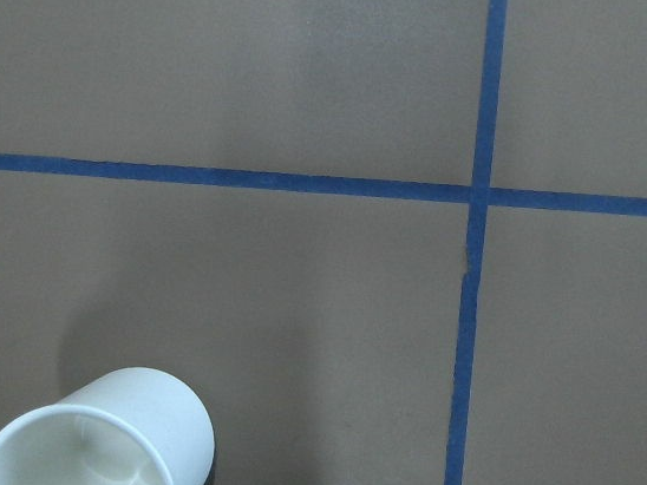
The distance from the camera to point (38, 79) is 322 mm.
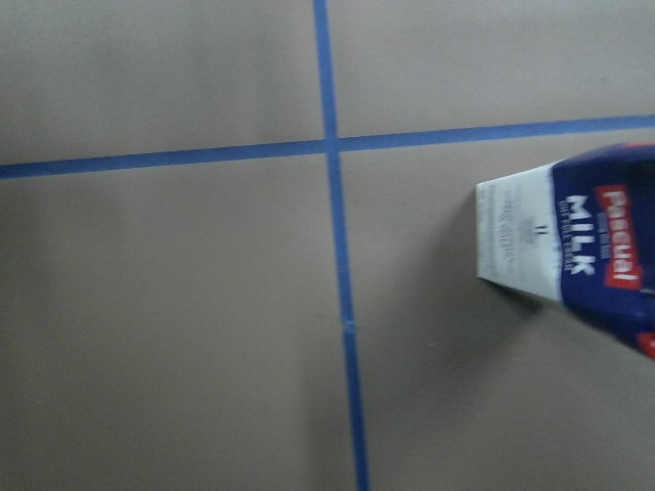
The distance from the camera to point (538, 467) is 358 mm.
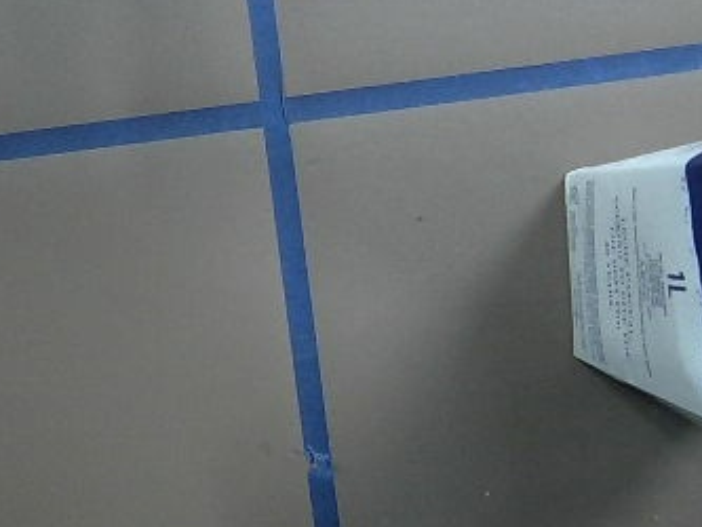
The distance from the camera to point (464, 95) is 366 mm.
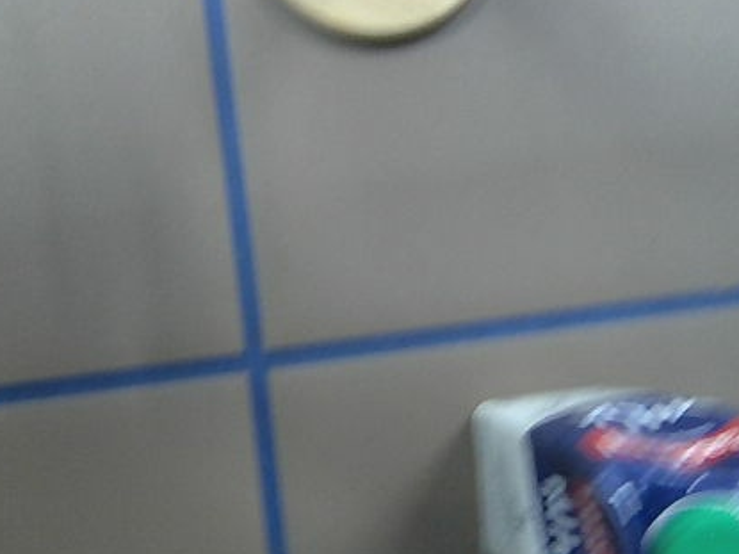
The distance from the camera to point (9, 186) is 416 mm.
